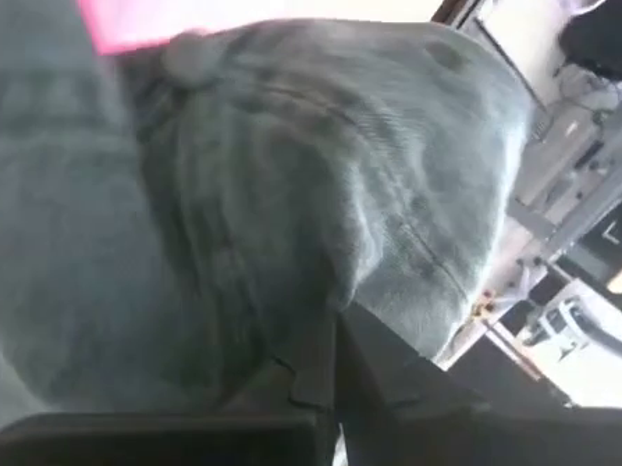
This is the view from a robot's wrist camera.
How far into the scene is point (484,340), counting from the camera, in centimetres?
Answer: That's 444.3 centimetres.
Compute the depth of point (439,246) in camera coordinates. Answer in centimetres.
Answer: Its depth is about 12.4 centimetres.
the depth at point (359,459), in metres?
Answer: The depth is 0.077 metres.
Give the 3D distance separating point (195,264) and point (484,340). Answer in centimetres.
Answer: They're about 477.4 centimetres apart.
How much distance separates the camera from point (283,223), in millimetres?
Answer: Roughly 109 millimetres from the viewpoint.
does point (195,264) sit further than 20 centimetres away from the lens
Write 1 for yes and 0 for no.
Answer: 0
